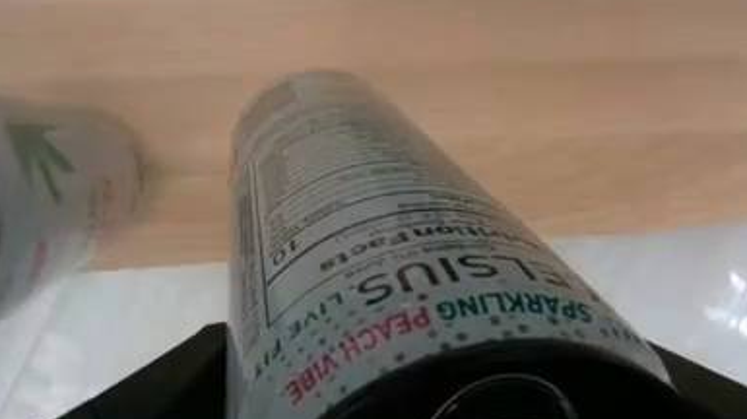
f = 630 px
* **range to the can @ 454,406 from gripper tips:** 0.041 m
